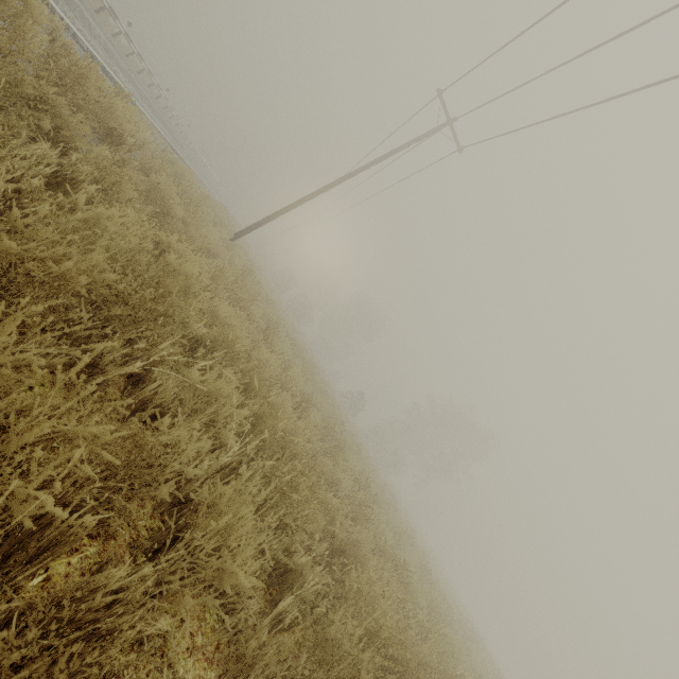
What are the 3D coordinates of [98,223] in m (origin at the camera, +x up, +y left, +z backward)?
(0.81, 1.68, -2.36)

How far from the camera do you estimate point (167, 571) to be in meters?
1.63

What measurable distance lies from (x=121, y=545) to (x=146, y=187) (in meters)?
5.22

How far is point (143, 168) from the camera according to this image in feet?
20.1

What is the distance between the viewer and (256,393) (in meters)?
4.06

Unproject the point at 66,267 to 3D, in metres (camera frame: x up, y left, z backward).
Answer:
(0.33, 1.27, -1.58)

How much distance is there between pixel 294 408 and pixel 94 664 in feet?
19.8

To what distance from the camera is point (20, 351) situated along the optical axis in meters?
1.61

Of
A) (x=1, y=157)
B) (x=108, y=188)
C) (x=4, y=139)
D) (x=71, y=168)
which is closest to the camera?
(x=4, y=139)

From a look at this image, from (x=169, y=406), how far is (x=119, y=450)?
0.94 meters

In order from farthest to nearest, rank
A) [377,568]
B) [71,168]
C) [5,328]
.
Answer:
[377,568] > [71,168] > [5,328]

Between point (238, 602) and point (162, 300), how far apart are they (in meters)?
2.11

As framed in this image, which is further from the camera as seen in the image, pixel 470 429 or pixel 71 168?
pixel 470 429

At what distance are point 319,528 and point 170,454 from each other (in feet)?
5.06

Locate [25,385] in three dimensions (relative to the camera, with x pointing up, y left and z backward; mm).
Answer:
(-131, 889, -963)

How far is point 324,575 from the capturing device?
3.49m

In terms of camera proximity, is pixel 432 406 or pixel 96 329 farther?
pixel 432 406

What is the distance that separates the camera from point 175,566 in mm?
1634

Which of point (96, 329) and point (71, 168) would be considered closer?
point (96, 329)
